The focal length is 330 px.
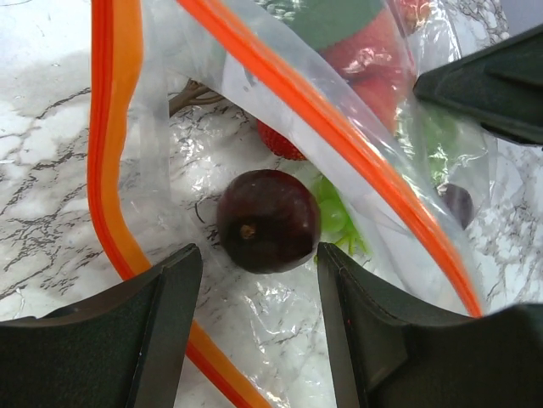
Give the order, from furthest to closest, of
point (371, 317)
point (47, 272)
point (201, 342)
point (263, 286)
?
point (263, 286) > point (201, 342) > point (47, 272) > point (371, 317)

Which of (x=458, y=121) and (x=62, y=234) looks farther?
(x=458, y=121)

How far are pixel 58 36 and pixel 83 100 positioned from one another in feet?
0.10

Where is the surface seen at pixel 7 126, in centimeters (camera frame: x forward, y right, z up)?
(13.3, -10.9, 3.3)

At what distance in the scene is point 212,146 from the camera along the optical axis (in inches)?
7.06

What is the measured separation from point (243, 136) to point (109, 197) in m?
0.08

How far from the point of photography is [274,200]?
14.8cm

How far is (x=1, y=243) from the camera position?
127 mm

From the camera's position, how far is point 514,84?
0.17 metres

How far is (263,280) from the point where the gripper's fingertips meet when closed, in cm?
4.0

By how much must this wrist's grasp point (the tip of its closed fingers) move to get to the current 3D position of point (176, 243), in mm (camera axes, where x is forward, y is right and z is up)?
(12, -41, 2)

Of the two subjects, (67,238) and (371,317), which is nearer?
(371,317)

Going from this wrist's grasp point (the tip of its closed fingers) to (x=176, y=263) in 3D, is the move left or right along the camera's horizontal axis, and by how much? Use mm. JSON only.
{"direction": "left", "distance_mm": 26}

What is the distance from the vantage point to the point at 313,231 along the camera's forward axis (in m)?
0.15

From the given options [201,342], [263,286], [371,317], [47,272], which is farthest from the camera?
[263,286]

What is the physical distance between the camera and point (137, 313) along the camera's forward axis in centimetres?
7.9

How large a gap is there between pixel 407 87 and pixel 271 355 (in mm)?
163

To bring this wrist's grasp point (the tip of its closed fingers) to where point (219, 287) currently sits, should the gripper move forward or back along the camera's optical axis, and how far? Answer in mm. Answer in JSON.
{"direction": "forward", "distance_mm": 20}

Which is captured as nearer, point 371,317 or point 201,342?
point 371,317

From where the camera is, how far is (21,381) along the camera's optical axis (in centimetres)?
4.7

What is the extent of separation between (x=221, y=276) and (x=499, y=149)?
0.34 metres

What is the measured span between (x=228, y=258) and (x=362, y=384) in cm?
10.7

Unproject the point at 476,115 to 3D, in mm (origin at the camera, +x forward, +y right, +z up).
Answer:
(179, 110, 51)

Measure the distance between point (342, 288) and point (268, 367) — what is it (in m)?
0.10

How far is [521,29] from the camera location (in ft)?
1.42

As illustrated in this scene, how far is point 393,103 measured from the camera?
0.559ft

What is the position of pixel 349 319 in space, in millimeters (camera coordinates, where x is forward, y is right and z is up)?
(89, 20, -30)
